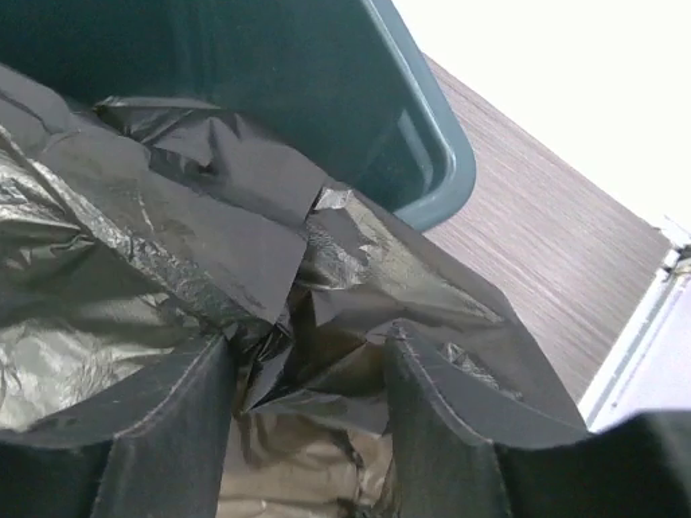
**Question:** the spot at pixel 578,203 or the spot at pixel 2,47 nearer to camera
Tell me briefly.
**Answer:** The nearer one is the spot at pixel 2,47.

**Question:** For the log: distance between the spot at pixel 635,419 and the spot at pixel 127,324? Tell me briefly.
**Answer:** About 13.9 cm apart.

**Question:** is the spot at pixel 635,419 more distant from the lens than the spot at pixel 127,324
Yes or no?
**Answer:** No

